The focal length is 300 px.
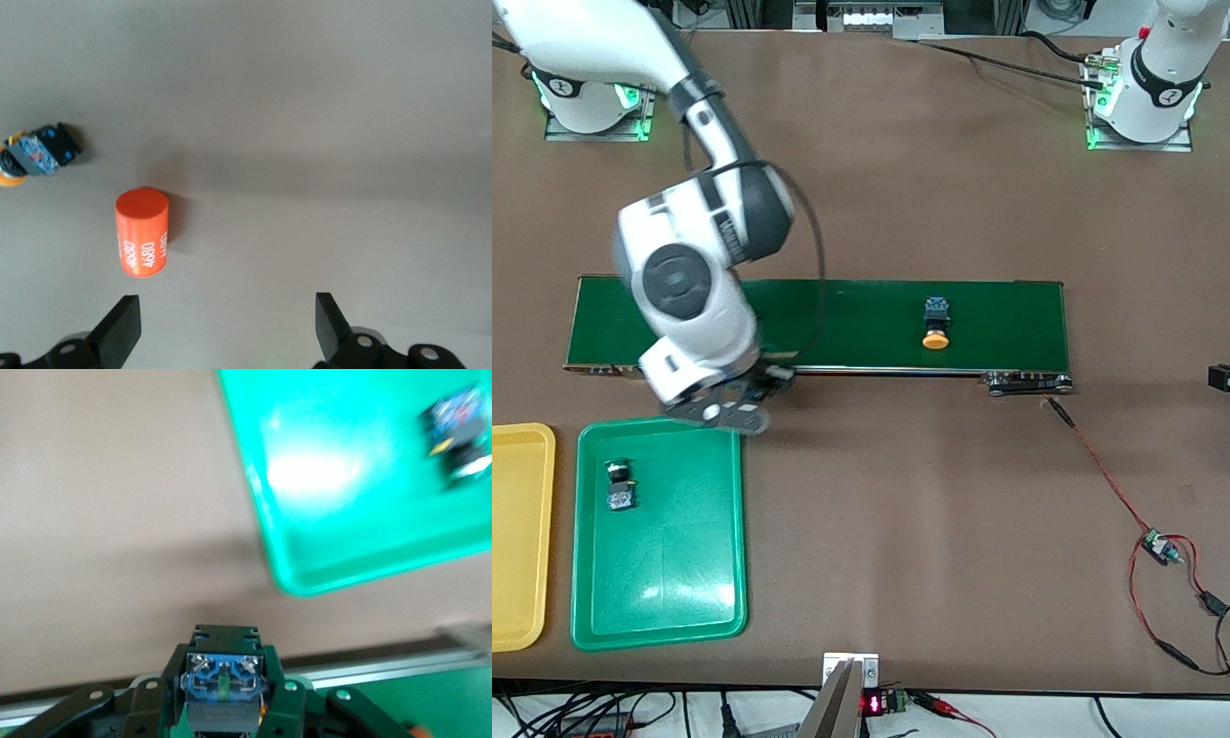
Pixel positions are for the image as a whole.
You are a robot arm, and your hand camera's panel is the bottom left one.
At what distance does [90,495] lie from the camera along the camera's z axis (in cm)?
29.4

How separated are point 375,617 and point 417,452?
0.164m

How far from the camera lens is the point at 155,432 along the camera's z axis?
283mm

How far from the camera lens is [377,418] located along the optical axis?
0.275 metres

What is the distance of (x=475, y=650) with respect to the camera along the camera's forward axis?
25.1cm

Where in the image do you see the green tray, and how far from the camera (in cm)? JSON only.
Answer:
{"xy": [323, 470], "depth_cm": 28.3}

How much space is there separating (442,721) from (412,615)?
3.75 inches

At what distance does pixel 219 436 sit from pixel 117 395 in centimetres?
10.5

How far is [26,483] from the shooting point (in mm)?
295

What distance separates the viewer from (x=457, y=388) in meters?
0.270

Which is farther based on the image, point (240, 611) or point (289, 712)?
point (240, 611)

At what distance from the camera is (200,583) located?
11.96 inches

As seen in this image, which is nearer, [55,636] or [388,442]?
[388,442]

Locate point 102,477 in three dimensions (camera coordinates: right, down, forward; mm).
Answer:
(-144, -77, 291)

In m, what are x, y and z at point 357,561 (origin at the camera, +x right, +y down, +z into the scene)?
(0.106, 0.007, 0.289)

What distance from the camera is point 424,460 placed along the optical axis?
0.279m

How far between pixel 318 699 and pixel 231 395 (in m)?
0.241

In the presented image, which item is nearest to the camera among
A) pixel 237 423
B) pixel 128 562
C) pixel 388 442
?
pixel 237 423
